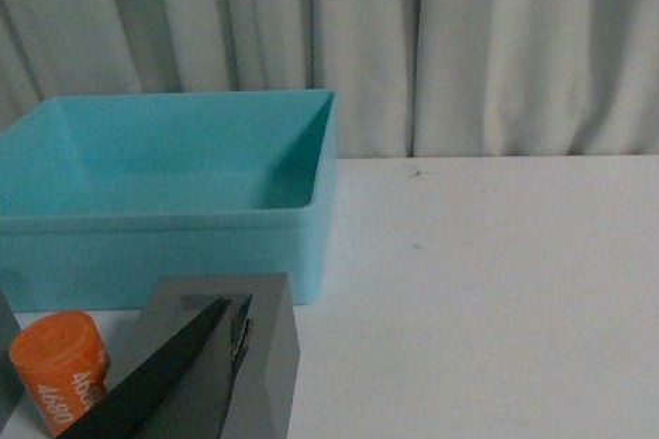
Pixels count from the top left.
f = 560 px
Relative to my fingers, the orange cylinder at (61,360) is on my left.
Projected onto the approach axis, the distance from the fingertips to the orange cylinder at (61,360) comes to 0.153 m.
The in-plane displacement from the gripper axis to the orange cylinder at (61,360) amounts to 0.205 m left and 0.188 m down.
